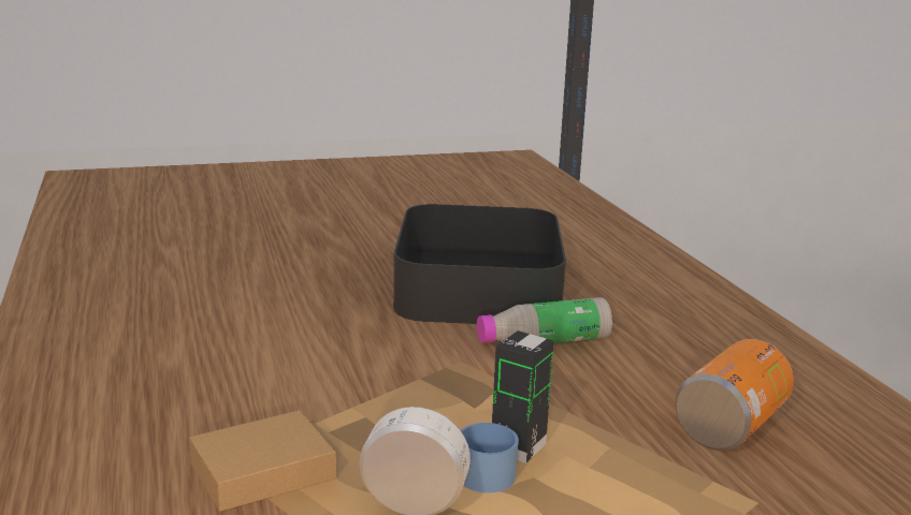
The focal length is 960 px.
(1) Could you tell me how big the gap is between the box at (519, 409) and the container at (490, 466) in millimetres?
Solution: 10 millimetres.
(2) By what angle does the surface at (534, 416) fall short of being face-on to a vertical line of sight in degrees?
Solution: 90°.
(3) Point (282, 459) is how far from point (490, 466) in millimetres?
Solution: 173 millimetres.
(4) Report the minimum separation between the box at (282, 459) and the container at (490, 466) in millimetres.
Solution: 102 millimetres.
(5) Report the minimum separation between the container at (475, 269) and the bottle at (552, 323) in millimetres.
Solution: 18 millimetres.
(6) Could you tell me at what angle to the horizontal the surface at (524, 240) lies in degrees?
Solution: 90°.
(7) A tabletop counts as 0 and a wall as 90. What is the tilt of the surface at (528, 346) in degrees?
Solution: 0°.
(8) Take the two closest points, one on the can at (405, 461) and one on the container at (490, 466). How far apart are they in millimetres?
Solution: 17 millimetres.
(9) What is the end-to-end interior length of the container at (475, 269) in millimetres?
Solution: 233 millimetres.
